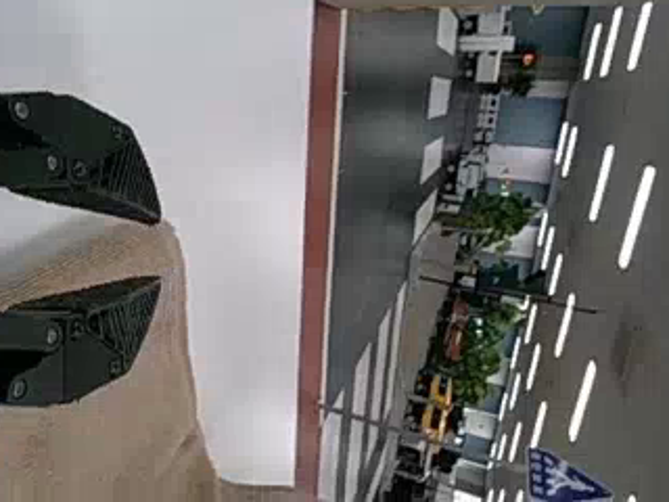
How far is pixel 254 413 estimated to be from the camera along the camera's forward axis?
0.533 m

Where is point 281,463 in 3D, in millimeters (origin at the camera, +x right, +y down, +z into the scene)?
(-77, 306, 649)

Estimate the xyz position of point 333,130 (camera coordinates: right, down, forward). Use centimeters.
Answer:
(-1.0, -80.2, 302.2)

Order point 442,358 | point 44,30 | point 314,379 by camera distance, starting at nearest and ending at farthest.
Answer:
point 44,30
point 314,379
point 442,358

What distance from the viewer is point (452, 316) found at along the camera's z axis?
10.967 m

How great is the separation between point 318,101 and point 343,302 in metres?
1.830

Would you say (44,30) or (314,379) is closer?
(44,30)

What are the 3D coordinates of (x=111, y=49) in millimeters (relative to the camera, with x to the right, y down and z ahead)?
(-129, -117, 254)

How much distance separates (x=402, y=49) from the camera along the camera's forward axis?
4376 millimetres

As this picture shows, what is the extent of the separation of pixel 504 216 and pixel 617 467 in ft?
16.785

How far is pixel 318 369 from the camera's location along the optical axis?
363.7cm

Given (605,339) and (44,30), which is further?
(605,339)

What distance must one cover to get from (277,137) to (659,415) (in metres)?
4.808

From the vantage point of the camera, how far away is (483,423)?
37.545 feet

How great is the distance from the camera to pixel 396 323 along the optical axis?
21.444 feet

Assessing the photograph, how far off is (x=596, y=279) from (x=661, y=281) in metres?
2.184

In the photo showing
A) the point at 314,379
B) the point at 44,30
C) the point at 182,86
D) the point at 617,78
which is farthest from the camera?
the point at 617,78

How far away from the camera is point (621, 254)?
18.979 ft

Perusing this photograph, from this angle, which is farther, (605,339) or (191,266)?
(605,339)

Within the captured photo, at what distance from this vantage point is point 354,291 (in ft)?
13.834

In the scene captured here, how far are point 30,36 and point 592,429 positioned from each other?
22.141 feet

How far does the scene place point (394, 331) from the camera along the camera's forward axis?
6.502m

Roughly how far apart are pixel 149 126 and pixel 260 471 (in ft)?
1.546
